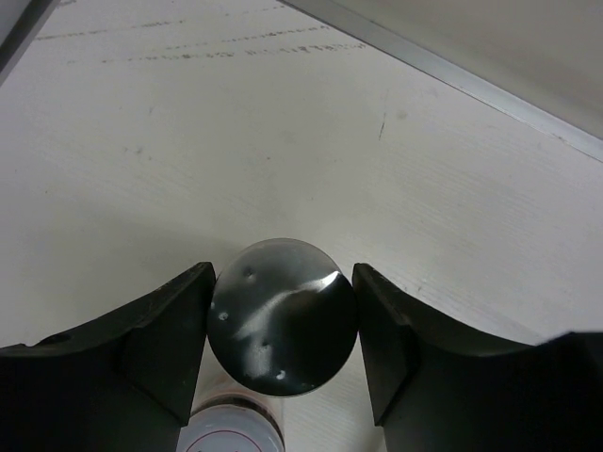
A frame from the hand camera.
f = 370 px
Could you estimate how far the spot at pixel <463, 92> is from the camera, in meters? Leave out the unit. 0.322
how far away is the spot at pixel <550, 168> from the camera in this shot
Report lengths in meters. Leave out the unit. 0.316
So how far away from us is the spot at pixel <442, 73> in this picture, in meters? Leave out the unit. 0.326
What's the 3D distance the spot at pixel <499, 292> to the spot at pixel <241, 111>, in meters? Leave out the unit. 0.258
Using depth, how far is the spot at pixel <24, 21> from the spot at pixel <150, 136>, in meters? Leave out the unit. 0.152
Estimate the distance that separates the spot at pixel <442, 73> and the spot at pixel <550, 168>. Report lengths in meters. Leave out the unit. 0.125
What's the depth to the spot at pixel <241, 111>, in meters? Leave out the unit. 0.304
What distance is the spot at pixel <150, 136> from the camera at, in meters? Leave out the unit. 0.296
